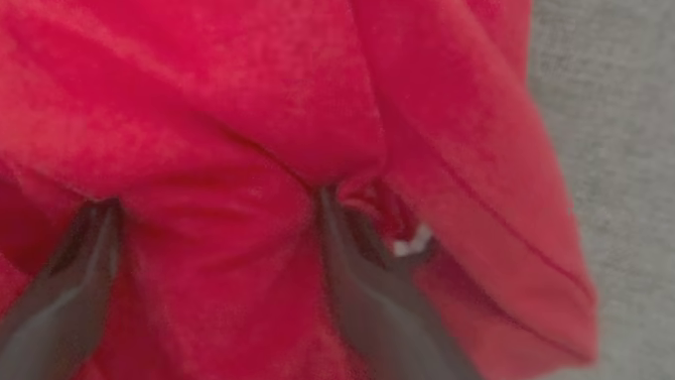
Query: How far does the camera sit from the point at (374, 207)?
Result: 10.2 centimetres.
Query: Is the point at (643, 328) more distant from the camera than 5.6 centimetres?
Result: Yes.
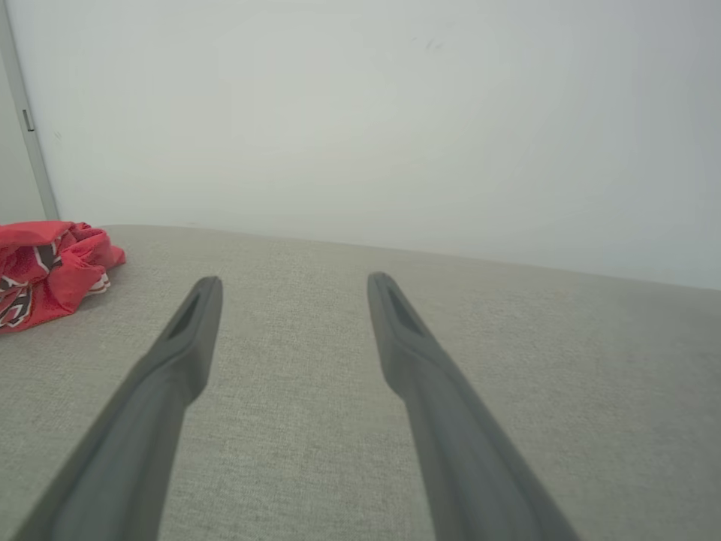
Query: How far does the camera sit from the garment at (0, 282)?
Result: 23.9 centimetres.
Query: Is the point at (35, 448) more distant from the camera than 40 centimetres?
Result: No.
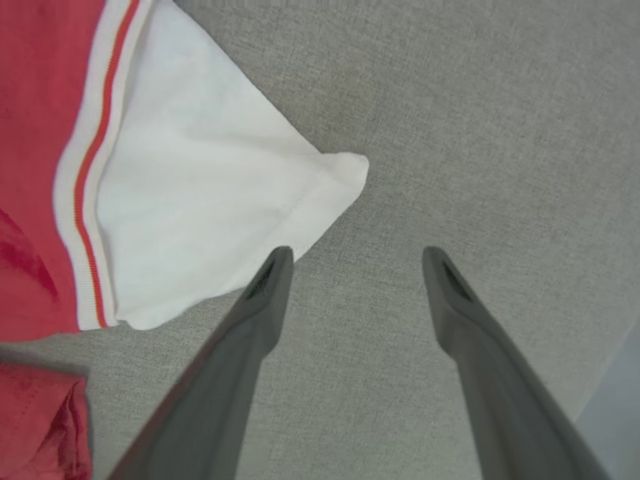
Query: How far does the camera sit from the point at (583, 263)?
Result: 19.7 centimetres.
Query: Is the point at (467, 223) more distant from the camera than 40 centimetres?
Result: No.
